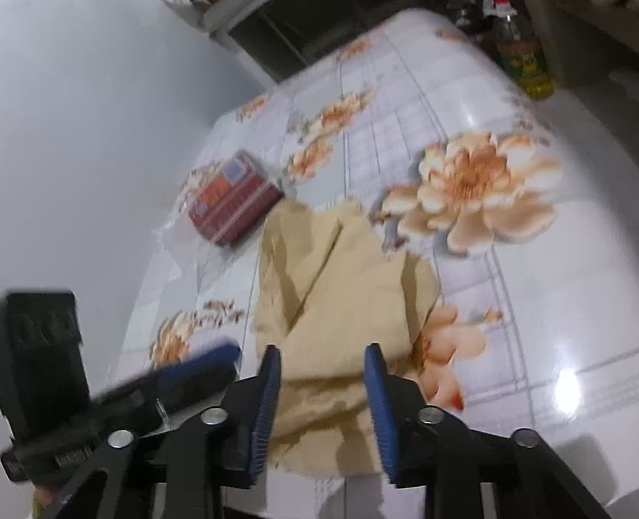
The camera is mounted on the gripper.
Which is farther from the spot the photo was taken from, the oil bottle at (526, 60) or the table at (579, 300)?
The oil bottle is further.

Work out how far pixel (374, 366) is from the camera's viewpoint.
Approximately 10.3 cm.

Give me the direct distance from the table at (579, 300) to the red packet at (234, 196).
Roughly 29.7 cm.

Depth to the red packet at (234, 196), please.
I'd estimate 31.0 cm.

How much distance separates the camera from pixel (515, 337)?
The depth is 13.0 cm.

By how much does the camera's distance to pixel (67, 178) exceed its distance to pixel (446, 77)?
Roughly 15.6 cm farther from the camera.

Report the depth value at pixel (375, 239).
I'd estimate 22.4 cm.

